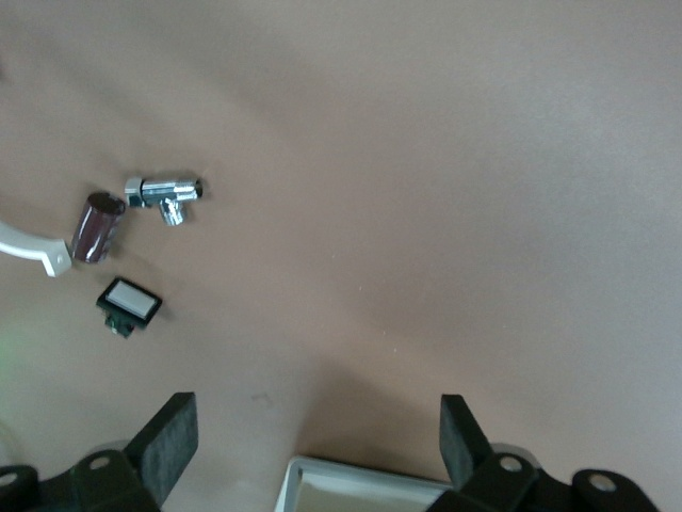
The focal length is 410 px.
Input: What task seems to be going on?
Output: Picking up or sorting small objects
Input: Estimate the distance from the camera to the chrome fitting at (x=163, y=192). (Unit: m) Answer in a sentence.
Output: I'd say 0.330 metres.
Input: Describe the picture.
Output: A two-fingered black gripper is above a plain beige surface with a few small items on the left and part of a pale tray at the bottom.
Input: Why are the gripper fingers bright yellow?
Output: The gripper fingers are actually black, not yellow.
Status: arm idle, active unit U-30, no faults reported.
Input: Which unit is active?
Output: The active unit is U-30.
Input: What's the distance between the spot at pixel (x=88, y=234) and the chrome fitting at (x=163, y=192)? (Unit: m) Answer in a sentence.
Output: The distance is about 0.080 metres.
